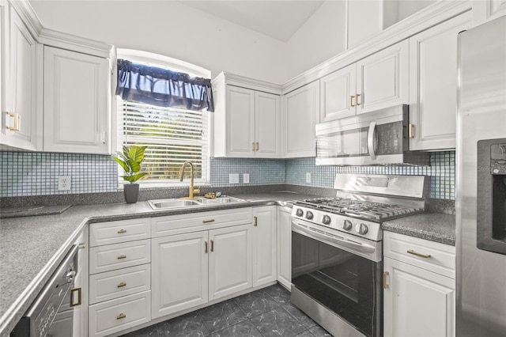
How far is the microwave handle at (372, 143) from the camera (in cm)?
184.8
